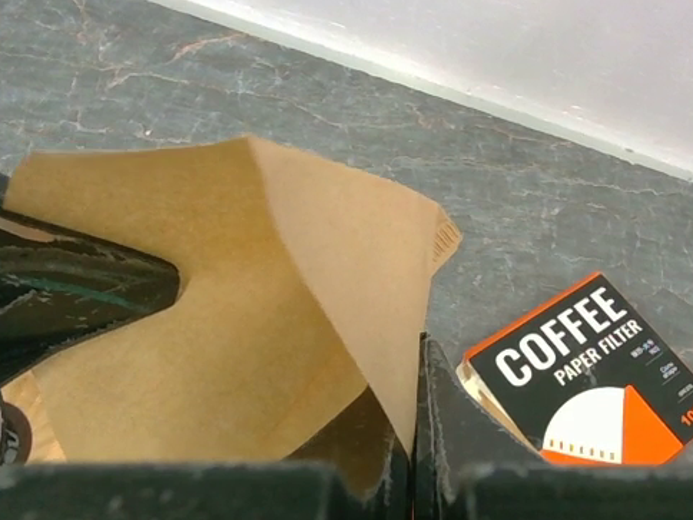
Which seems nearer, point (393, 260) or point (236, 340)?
point (393, 260)

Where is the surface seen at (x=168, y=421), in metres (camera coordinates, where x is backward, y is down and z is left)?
(-0.152, 0.039, 0.042)

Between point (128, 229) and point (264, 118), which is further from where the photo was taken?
point (264, 118)

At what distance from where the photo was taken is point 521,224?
21.11 inches

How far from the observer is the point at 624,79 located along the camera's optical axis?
53.0 cm

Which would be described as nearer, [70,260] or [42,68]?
[70,260]

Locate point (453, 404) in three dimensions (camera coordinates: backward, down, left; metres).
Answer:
(-0.098, 0.023, -0.017)

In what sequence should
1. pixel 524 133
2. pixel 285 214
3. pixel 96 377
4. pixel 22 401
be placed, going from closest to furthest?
pixel 285 214 < pixel 96 377 < pixel 22 401 < pixel 524 133

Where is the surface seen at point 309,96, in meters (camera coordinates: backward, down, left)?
(-0.614, -0.158, 0.033)

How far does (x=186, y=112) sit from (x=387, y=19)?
0.688ft

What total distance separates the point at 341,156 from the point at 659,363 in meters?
0.326

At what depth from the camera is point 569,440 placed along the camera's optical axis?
0.389 metres

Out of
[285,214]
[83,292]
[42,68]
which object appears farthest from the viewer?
[42,68]

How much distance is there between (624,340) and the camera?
0.420 m

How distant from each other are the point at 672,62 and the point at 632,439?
318mm

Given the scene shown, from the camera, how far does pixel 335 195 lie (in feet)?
0.374

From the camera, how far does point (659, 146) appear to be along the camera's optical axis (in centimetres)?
56.4

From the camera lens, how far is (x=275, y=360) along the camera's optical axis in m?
0.152

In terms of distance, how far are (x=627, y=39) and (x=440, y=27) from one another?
0.559 feet

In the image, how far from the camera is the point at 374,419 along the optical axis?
0.094m

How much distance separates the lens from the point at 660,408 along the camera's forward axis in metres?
0.395

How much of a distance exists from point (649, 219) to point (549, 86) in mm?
157

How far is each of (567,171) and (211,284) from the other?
1.598ft
